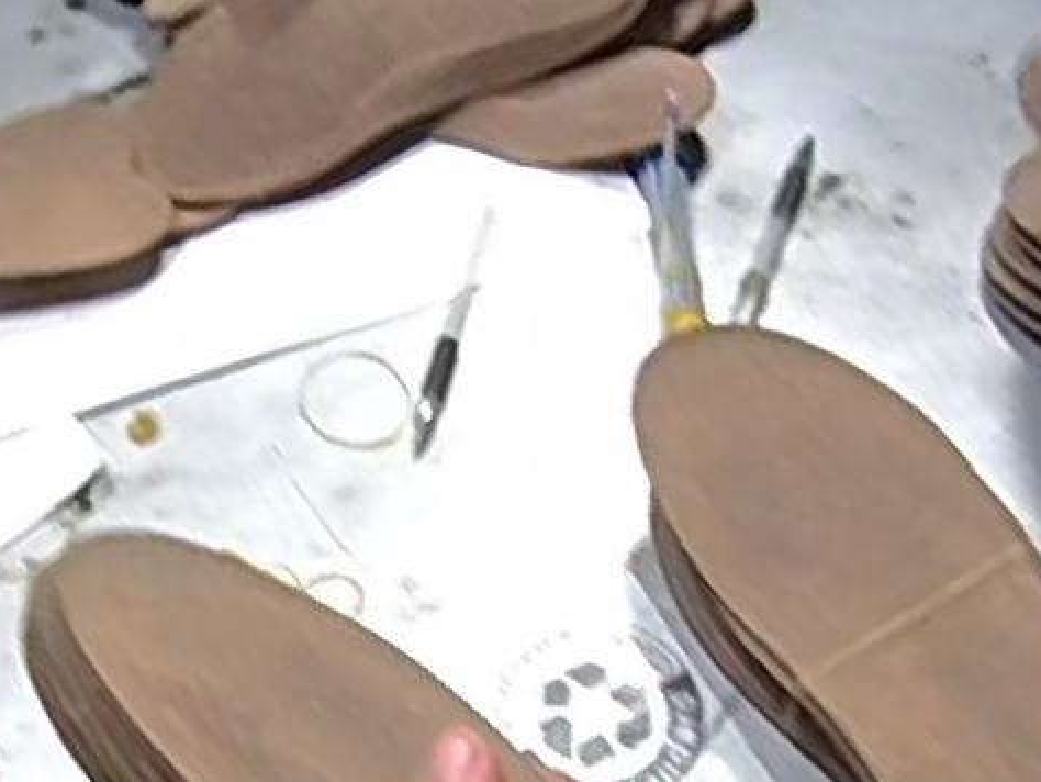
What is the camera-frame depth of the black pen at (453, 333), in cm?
64.1
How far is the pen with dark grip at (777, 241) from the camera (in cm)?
66.6
